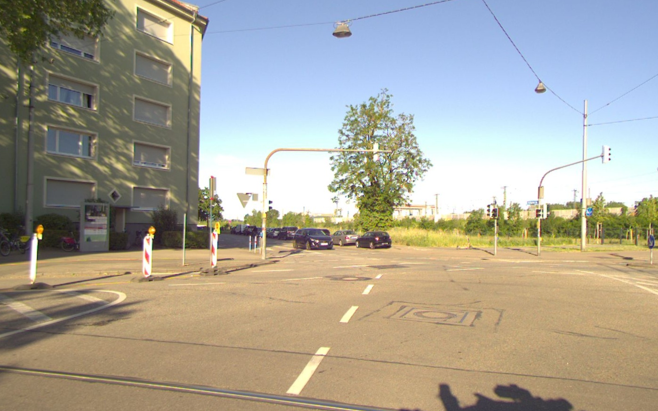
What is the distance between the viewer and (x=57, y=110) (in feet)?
87.3

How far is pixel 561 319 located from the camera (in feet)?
24.1

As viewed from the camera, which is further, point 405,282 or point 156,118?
point 156,118

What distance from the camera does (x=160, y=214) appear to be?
2978 centimetres

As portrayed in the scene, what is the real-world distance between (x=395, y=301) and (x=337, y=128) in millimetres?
44198

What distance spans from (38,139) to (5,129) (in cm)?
165

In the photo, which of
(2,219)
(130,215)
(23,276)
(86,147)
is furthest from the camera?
(130,215)

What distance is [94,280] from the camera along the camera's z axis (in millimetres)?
11410

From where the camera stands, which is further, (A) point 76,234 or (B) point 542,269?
(A) point 76,234

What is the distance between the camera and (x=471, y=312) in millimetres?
7919

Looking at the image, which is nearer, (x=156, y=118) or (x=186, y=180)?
(x=156, y=118)

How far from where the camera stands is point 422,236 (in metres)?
40.1

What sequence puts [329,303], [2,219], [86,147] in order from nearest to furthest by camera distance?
[329,303]
[2,219]
[86,147]

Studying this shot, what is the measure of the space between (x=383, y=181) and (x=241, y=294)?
1598 inches

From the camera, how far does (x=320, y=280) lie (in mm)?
11315

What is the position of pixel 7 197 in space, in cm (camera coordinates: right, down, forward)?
(-1706, -42, 2429)

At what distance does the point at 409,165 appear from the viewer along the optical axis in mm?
55493

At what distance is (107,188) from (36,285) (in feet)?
67.4

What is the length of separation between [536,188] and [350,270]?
66.5ft

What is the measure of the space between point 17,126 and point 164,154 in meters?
9.76

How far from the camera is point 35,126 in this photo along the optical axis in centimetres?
2553

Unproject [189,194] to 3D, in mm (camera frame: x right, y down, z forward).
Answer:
(-10559, -798, 34854)

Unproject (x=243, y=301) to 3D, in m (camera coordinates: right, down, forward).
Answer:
(-1.61, 1.73, 8.62)
